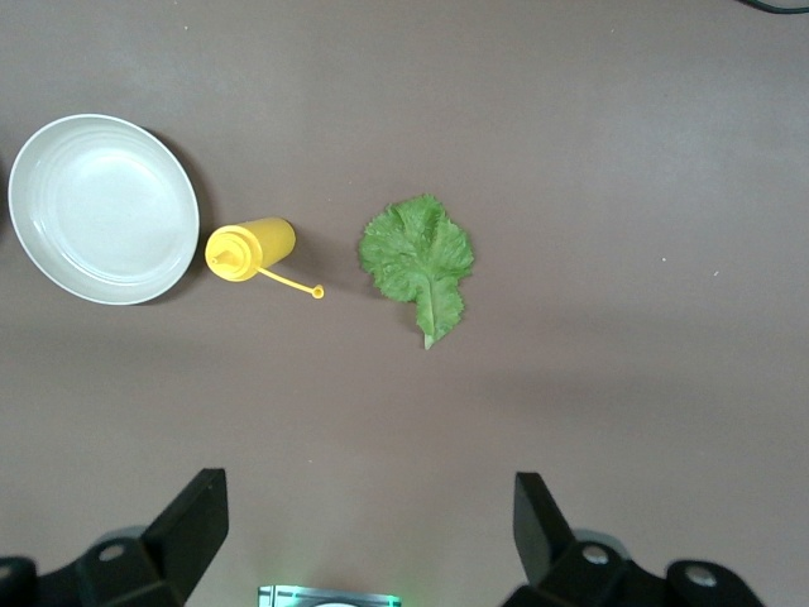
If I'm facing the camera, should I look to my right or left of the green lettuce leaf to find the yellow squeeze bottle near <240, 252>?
right

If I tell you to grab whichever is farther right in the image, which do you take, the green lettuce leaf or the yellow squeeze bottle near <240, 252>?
the green lettuce leaf

